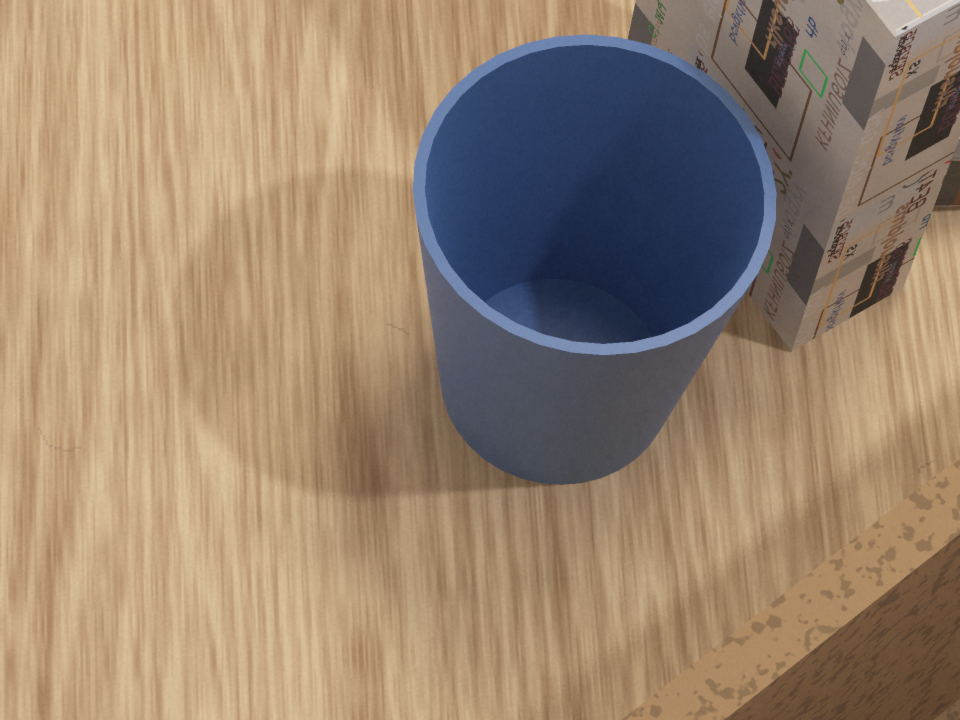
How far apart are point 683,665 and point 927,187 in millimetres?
140

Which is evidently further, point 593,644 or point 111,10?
point 111,10

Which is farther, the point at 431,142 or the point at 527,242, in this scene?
the point at 527,242

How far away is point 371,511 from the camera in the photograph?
3.295 feet

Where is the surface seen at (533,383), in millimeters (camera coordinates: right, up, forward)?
(13, -6, 939)

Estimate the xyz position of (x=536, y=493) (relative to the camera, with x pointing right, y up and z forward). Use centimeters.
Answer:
(1.5, -3.5, 101.0)

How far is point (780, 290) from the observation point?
1.02 metres

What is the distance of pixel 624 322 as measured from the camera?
1.03 meters

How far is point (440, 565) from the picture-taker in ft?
3.28

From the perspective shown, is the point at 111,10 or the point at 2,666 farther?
the point at 111,10

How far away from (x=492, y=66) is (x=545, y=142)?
0.139 feet

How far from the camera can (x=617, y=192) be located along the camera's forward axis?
3.276 feet

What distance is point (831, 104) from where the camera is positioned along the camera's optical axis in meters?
0.94

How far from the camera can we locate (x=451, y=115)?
37.09 inches

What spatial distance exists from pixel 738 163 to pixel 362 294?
0.13 metres

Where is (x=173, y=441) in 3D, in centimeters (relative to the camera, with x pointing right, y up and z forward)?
(-8.1, -2.2, 100.9)

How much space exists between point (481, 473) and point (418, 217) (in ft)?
0.36

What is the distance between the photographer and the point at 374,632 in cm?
98.9

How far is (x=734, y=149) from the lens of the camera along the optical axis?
3.119 feet

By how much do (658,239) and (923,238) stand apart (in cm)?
9.1

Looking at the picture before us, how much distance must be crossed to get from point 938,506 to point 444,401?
22.0 centimetres
